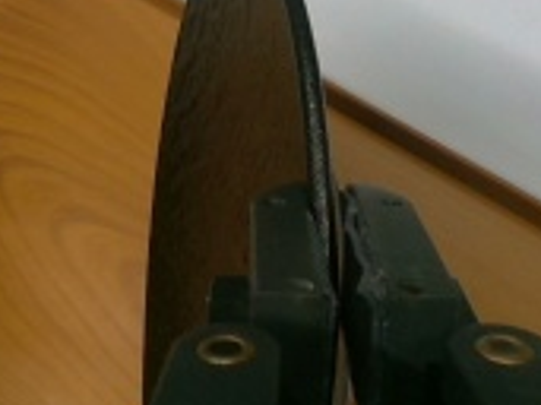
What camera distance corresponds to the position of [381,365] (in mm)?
76

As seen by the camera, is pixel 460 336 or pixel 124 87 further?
pixel 124 87

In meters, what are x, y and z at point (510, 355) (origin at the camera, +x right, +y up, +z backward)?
(0.025, -0.016, -0.071)

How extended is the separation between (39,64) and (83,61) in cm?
2.7

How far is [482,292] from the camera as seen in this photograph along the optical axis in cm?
27.8

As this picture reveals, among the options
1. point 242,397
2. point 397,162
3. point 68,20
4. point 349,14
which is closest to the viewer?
point 242,397

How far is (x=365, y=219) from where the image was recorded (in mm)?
99

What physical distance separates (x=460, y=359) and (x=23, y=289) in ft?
0.992

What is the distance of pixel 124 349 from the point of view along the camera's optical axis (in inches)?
12.37

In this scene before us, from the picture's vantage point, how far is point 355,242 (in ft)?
0.308

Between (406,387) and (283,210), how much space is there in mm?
36

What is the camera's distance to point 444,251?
0.939 ft

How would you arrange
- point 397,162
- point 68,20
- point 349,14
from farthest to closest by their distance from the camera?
point 68,20 > point 349,14 > point 397,162

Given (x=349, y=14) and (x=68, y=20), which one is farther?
(x=68, y=20)

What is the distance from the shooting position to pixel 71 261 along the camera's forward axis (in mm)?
333

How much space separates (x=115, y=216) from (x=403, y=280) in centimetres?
26.6

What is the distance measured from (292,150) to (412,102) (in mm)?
201

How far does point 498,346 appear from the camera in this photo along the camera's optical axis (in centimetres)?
7.3

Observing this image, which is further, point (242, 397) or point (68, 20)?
point (68, 20)

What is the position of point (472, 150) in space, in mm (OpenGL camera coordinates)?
(87, 23, -296)

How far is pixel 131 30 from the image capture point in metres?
0.356

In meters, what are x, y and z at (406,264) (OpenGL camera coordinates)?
(0.017, -0.008, -0.085)
